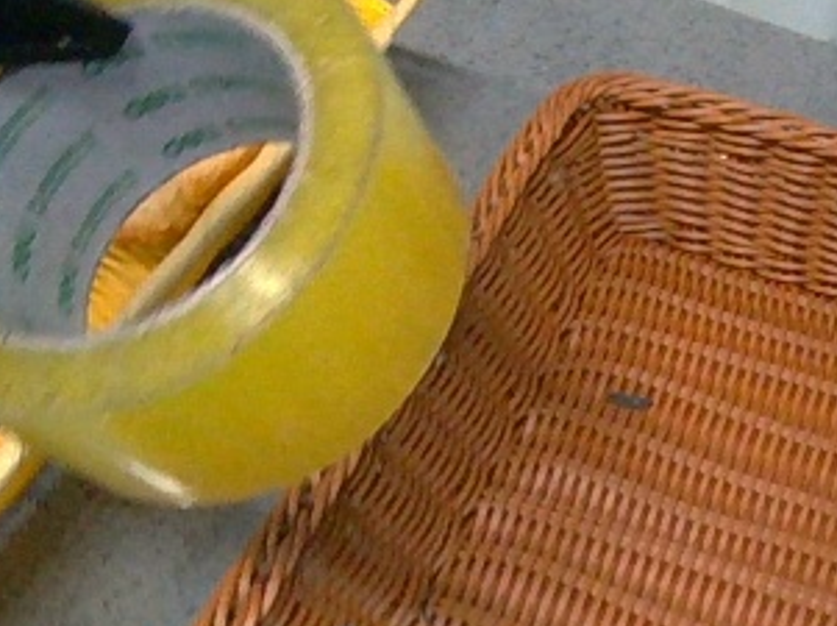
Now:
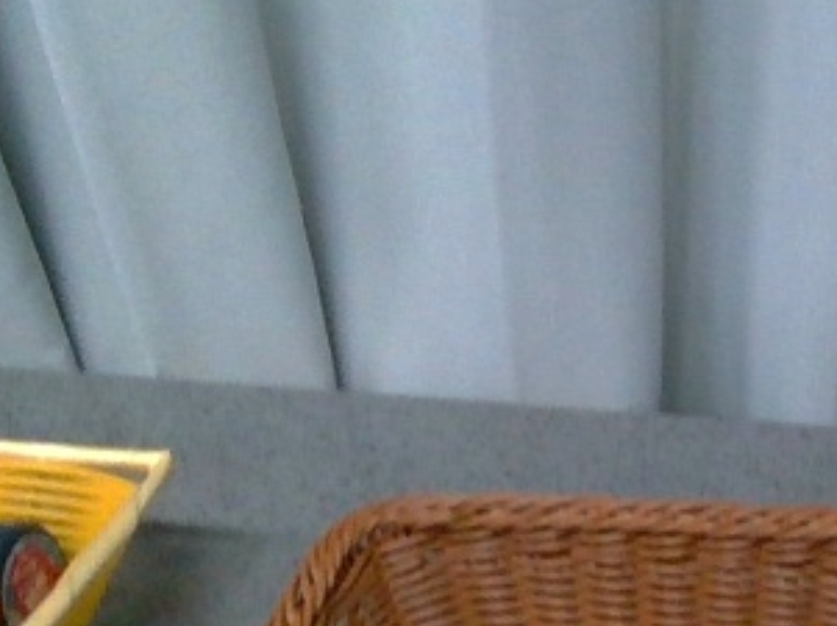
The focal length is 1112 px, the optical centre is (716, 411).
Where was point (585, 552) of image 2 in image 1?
[777, 165]
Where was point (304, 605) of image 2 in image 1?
[533, 149]
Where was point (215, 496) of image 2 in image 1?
[442, 31]
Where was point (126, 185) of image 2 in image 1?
out of view
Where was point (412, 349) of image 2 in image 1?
out of view
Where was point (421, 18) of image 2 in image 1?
out of view
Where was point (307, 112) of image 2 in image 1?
out of view
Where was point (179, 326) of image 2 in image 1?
out of view
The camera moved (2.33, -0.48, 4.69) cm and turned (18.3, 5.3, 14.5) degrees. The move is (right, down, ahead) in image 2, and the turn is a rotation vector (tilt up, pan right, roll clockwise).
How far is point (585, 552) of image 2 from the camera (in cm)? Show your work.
Match in image 1: (777, 165)
Lens distortion: small
Corrected for the turn = (777, 165) rotated by (-18.3, -5.3, -14.5) degrees = (656, 527)
Shift in x = 656 - 585 = 71 px
Pixels from centre = 656 - 716 = -60 px
Depth = (focal length * move right - pixels from centre * move ahead) / shift = (1112 * 2.33 - (-60) * 4.69) / 71 = (2590.96 - (-281.4)) / 71 = 2872.36 / 71 = 40.5 cm
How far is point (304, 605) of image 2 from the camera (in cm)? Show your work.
Match in image 1: (533, 149)
Lens distortion: small
Corrected for the turn = (533, 149) rotated by (-18.3, -5.3, -14.5) degrees = (414, 571)
Shift in x = 414 - 304 = 110 px
Pixels from centre = 414 - 716 = -302 px
Depth = (focal length * move right - pixels from centre * move ahead) / shift = (1112 * 2.33 - (-302) * 4.69) / 110 = (2590.96 - (-1416.38)) / 110 = 4007.34 / 110 = 36.4 cm
